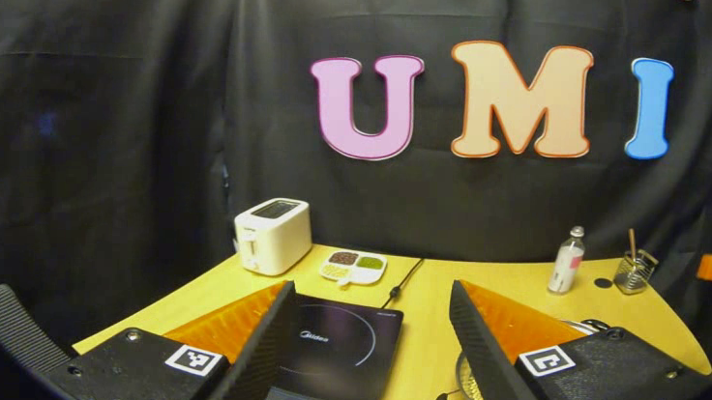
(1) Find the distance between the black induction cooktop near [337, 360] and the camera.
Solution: 0.407 m.
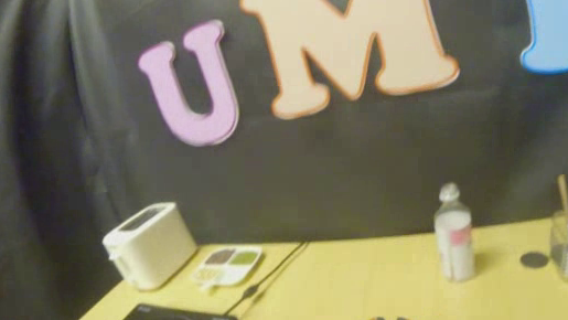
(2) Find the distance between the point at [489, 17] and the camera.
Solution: 0.511 m.
